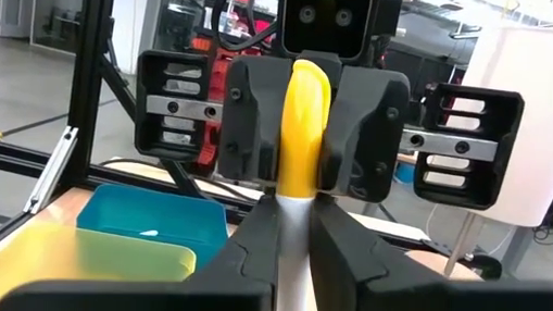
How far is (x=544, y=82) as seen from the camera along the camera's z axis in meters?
0.438

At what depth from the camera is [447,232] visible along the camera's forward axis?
319.6 cm

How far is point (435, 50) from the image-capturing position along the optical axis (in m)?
4.465

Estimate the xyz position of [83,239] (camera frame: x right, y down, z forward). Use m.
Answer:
(-0.215, 0.094, 0.378)

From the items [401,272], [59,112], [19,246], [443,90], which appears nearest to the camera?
[401,272]

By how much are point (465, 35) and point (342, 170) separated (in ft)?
16.603

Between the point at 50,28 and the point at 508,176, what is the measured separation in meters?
5.928

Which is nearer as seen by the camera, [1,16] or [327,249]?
[327,249]

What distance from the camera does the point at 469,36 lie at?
440.6 cm

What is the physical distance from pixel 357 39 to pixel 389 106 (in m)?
0.052

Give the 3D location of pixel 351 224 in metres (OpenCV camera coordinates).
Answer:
(0.017, 0.016, 0.084)

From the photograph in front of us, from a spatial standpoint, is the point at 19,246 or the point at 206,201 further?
the point at 206,201

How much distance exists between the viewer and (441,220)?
11.200 ft

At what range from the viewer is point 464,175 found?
178mm

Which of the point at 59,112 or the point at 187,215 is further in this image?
the point at 59,112

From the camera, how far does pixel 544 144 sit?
457mm

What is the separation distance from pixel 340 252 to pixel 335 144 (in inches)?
1.59

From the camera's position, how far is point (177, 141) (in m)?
0.193

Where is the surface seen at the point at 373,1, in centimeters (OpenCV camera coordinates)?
(4.8, -7.7, 17.7)

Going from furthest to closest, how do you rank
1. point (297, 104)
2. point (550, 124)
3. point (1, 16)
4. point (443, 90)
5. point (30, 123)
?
point (1, 16) → point (30, 123) → point (550, 124) → point (443, 90) → point (297, 104)

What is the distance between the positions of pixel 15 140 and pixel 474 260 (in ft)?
9.789

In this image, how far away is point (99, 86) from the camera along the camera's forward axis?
54.9cm

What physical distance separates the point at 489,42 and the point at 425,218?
3184 millimetres
